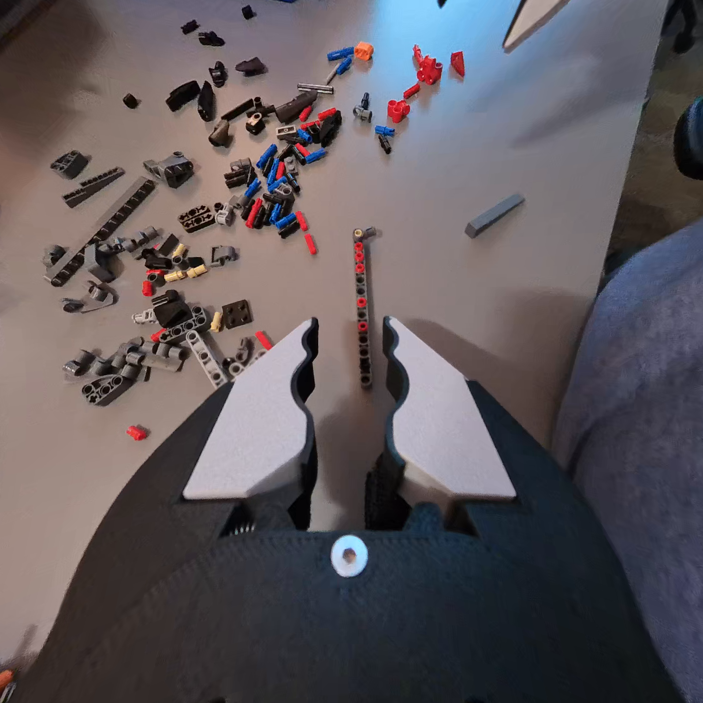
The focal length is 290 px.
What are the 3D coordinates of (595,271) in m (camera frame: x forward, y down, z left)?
(0.184, -0.050, -0.152)

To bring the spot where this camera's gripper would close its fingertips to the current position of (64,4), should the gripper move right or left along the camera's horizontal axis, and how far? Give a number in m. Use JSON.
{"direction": "left", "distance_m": 0.308}

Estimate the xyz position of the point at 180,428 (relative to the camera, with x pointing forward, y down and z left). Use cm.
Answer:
(7.7, 2.0, 4.5)

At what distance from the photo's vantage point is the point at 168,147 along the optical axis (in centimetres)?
24.3

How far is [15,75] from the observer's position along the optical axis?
0.285 m

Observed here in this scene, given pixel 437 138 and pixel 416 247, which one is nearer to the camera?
pixel 416 247

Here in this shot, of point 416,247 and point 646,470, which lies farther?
point 416,247

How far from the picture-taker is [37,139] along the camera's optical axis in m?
0.256

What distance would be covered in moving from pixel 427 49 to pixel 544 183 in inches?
6.63

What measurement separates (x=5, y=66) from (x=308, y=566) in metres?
0.520

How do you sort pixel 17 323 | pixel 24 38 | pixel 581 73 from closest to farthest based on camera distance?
1. pixel 17 323
2. pixel 581 73
3. pixel 24 38

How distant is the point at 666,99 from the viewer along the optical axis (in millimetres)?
1170

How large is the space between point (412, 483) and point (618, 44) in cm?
38.8

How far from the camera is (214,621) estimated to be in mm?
42

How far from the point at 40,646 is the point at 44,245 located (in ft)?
0.815

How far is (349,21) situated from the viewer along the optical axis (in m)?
0.275

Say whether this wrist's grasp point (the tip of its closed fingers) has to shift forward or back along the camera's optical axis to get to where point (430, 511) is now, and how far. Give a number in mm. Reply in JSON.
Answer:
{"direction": "back", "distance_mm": 93}

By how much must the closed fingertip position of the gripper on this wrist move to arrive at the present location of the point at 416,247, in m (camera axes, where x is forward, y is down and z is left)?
(0.047, -0.055, -0.043)

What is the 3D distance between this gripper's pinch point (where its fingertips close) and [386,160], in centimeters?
15.0

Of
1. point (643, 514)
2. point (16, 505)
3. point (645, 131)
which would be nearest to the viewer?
point (643, 514)

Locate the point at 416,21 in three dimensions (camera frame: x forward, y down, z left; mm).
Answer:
(269, -301, -59)

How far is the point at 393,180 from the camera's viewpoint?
0.217m

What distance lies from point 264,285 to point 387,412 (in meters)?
0.116

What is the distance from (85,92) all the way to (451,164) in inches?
13.28

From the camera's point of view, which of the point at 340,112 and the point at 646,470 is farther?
the point at 340,112

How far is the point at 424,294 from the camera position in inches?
7.41

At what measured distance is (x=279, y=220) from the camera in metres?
0.211
